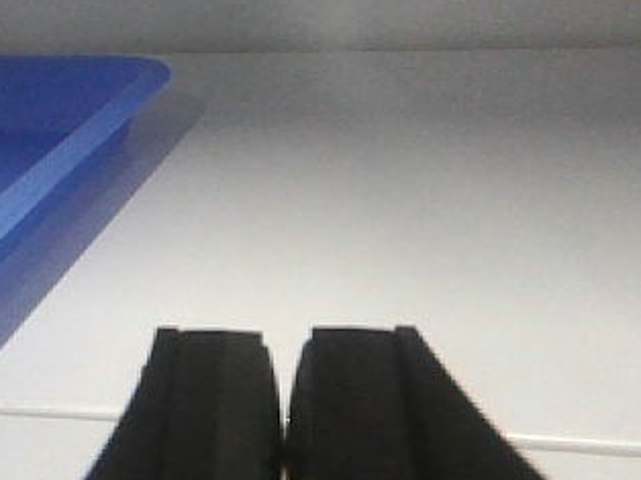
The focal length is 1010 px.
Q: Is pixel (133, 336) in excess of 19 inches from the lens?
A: No
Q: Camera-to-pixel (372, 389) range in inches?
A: 4.3 inches
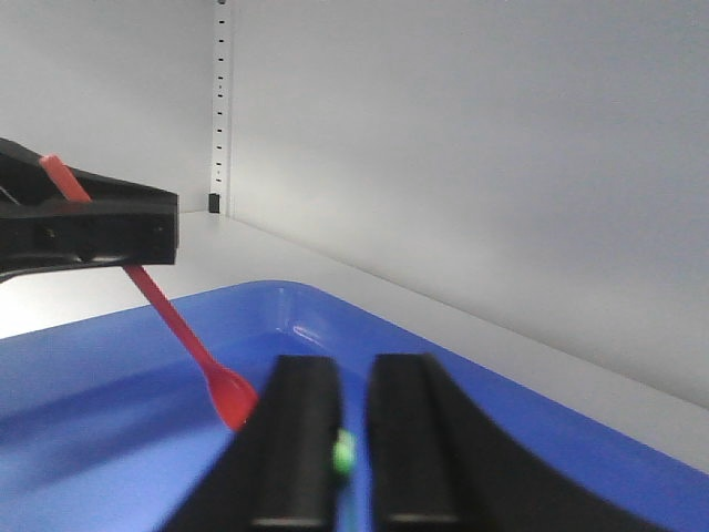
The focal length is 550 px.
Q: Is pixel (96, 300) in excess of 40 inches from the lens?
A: No
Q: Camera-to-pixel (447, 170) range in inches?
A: 17.9 inches
